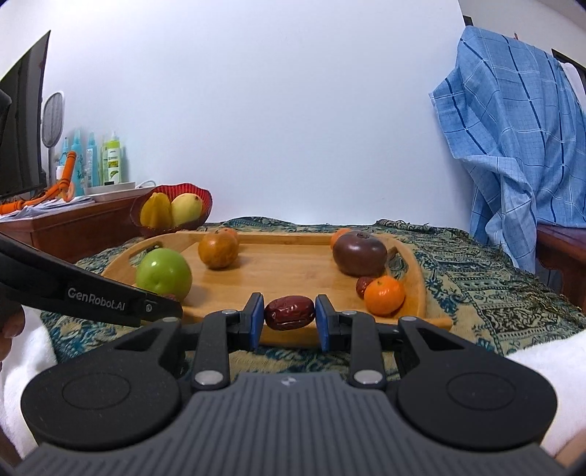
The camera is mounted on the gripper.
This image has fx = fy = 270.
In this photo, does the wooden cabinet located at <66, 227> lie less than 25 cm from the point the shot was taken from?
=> nope
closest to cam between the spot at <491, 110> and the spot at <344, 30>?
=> the spot at <491, 110>
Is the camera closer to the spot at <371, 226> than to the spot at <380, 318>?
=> nope
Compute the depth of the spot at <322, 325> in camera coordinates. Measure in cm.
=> 10.9 cm
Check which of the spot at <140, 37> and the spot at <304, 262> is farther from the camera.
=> the spot at <140, 37>
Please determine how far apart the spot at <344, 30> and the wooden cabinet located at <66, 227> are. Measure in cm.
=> 90.9 cm
